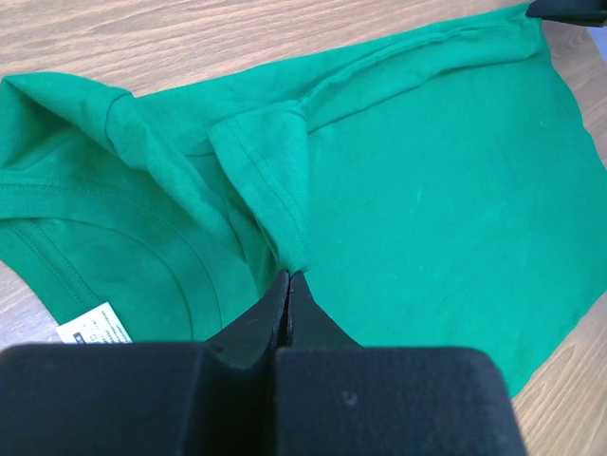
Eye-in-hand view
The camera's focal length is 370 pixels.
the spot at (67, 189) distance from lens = 0.228 meters
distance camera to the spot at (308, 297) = 0.113 meters
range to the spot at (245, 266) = 0.267 meters
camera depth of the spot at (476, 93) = 0.411 meters
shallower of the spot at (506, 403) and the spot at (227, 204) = The spot at (506, 403)
